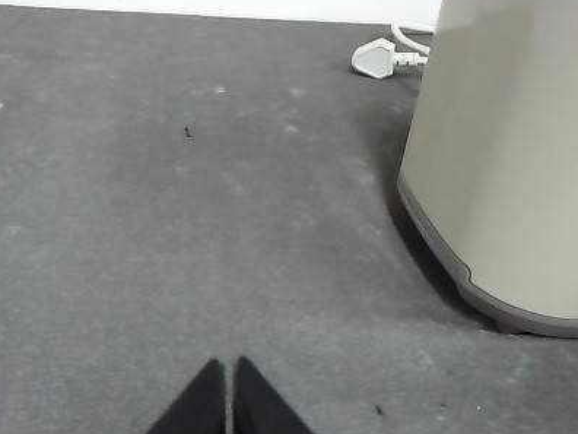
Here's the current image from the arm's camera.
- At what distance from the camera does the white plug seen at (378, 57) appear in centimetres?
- It's about 60.6 cm away.
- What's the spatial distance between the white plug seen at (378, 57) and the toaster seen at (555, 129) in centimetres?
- It's about 35.4 cm.
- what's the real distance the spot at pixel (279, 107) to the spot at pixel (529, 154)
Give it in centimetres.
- Approximately 28.0 cm.
